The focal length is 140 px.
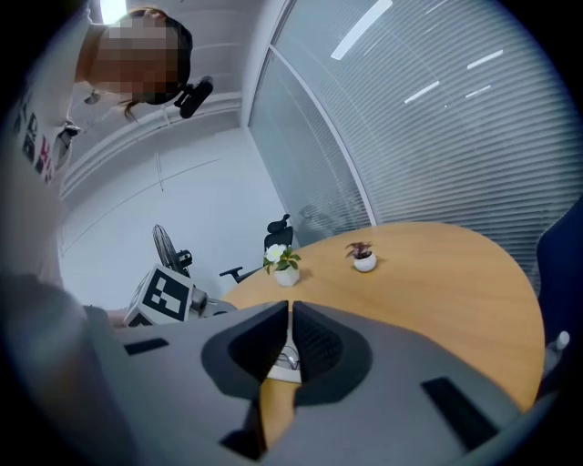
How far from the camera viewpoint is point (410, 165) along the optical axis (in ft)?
1.457

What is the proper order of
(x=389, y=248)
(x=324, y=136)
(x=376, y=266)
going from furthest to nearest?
(x=324, y=136) > (x=389, y=248) > (x=376, y=266)

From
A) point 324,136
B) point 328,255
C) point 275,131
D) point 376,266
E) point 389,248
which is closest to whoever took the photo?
point 376,266

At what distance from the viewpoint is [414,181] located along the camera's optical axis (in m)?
0.461

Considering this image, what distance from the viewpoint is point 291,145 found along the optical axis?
1.057 meters

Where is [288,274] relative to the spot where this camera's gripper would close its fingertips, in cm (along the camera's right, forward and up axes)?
(-1.0, 33.1, -8.2)

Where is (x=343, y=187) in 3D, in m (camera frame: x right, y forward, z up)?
(0.323, 0.828, 0.293)

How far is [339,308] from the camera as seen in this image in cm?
26.5

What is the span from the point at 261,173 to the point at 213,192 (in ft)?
2.238

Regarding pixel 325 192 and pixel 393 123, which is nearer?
pixel 393 123

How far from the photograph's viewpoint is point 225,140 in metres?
1.647

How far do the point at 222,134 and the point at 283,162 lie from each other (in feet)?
4.176

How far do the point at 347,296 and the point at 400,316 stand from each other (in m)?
0.129

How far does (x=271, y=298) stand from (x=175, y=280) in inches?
13.10

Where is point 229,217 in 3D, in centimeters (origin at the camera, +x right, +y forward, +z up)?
(-80.0, 160.5, 19.2)

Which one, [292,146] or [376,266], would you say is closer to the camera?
[376,266]

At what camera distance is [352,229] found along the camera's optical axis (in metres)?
0.923

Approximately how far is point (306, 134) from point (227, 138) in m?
1.479

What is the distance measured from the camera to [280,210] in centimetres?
178.0

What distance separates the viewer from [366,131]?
1.745 ft

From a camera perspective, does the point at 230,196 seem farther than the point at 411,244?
Yes

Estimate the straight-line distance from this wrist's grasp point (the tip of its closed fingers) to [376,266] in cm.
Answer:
34.5

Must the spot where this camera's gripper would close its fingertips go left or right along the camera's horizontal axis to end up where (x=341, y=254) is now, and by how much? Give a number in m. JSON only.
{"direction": "right", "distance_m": 0.202}

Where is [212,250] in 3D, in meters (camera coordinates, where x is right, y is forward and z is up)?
(-0.985, 1.525, -0.212)

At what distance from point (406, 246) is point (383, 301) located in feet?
0.802

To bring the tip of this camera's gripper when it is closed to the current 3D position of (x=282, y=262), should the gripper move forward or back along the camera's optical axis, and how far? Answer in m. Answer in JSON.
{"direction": "forward", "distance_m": 0.323}

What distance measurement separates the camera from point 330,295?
32.3 cm
